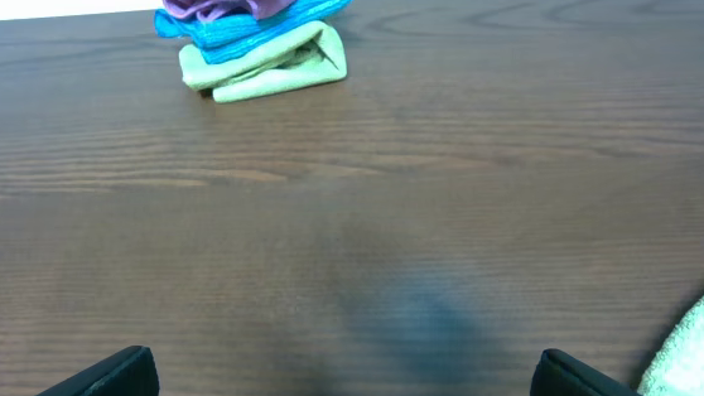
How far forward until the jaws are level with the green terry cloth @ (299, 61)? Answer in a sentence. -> I'd say 13.7 inches.
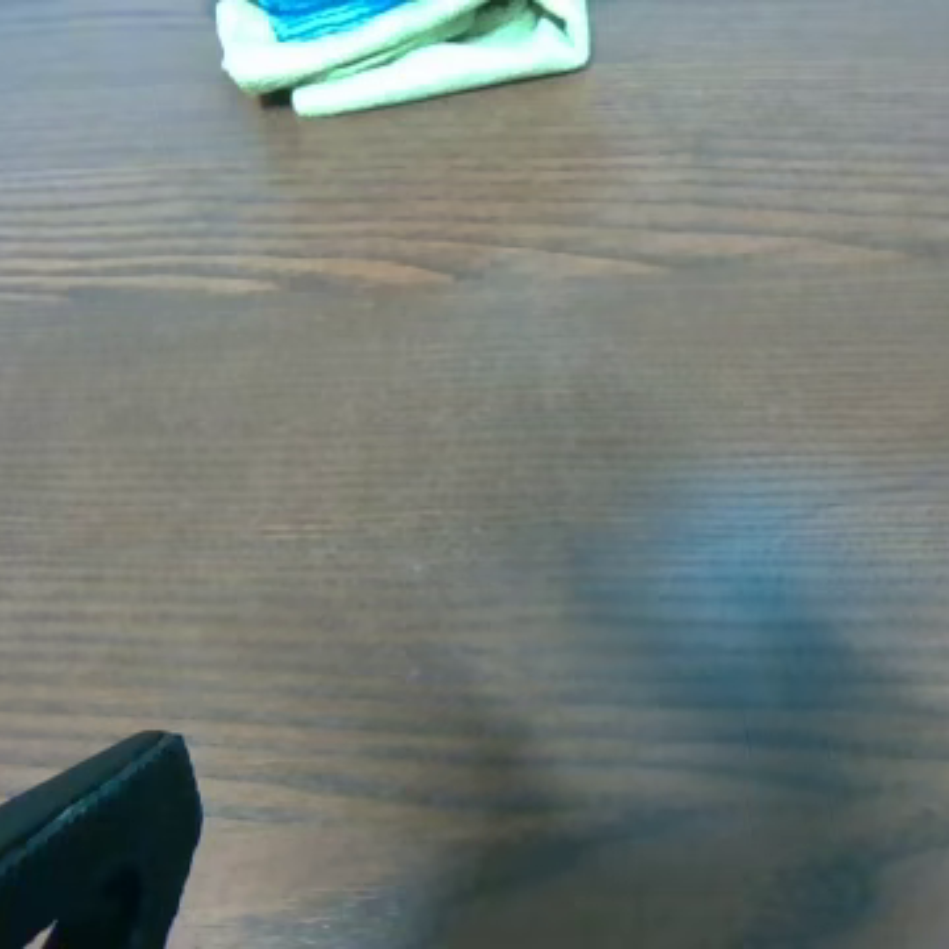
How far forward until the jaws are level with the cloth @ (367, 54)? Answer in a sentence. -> I'd say 12.9 inches.
